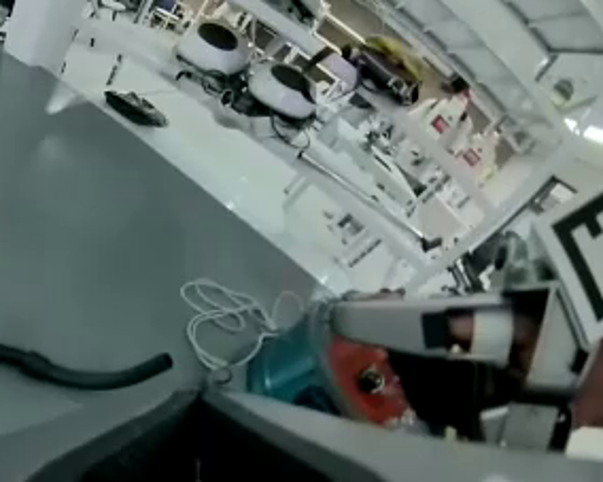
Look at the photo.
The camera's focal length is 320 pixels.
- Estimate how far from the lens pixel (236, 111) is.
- 46.8 inches
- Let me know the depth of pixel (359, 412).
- 21.9 inches
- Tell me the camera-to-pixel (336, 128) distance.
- 78.4 inches
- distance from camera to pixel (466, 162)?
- 52.8 inches
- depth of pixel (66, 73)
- 67.1 inches
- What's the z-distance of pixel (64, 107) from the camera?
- 39.7 inches
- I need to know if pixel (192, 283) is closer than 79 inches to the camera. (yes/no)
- Yes
